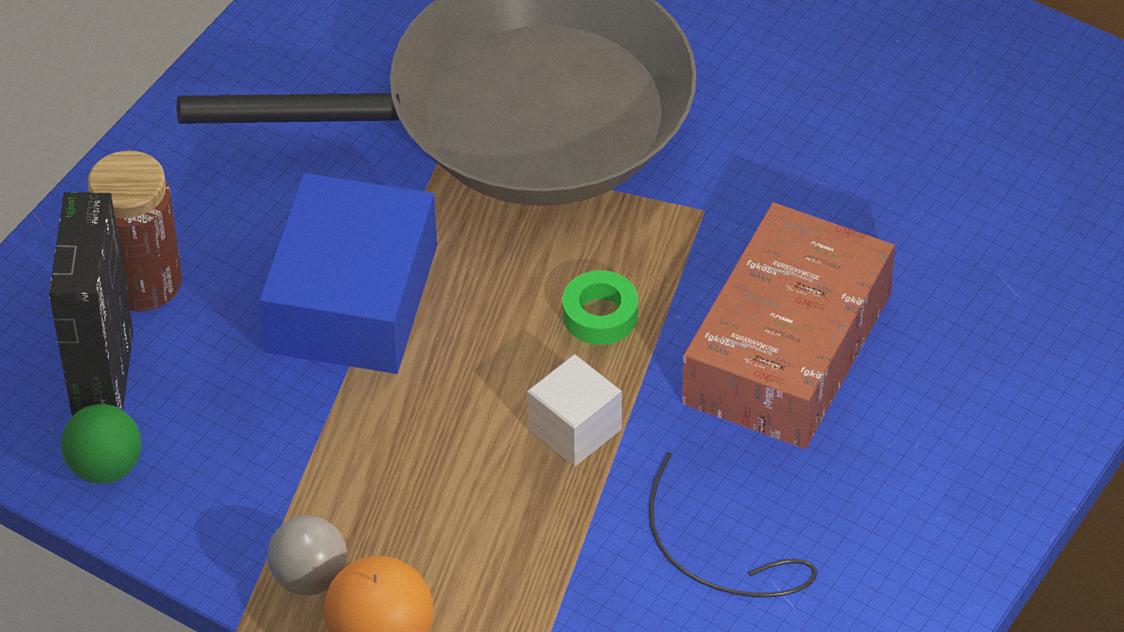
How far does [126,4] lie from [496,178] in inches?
56.06

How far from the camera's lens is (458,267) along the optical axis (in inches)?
112.69

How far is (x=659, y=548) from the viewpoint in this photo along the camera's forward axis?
2.69 meters

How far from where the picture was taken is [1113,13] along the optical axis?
2.99 m

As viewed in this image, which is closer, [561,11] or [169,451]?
[169,451]

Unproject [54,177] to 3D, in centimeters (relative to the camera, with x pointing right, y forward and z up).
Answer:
(-55.4, 408.0, 15.1)

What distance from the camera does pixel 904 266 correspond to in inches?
112.52

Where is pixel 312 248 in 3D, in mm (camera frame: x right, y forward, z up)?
(-187, 2793, 50)

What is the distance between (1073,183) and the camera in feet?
9.54

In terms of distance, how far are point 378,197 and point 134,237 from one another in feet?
0.62

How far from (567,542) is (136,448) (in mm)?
320

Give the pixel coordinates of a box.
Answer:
[90, 302]

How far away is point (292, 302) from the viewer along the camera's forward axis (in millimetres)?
2760

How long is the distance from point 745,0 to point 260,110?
0.42 meters

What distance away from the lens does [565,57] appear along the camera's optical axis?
299.4 centimetres

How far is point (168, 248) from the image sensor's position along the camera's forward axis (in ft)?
9.18

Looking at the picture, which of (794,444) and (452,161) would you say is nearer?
(794,444)
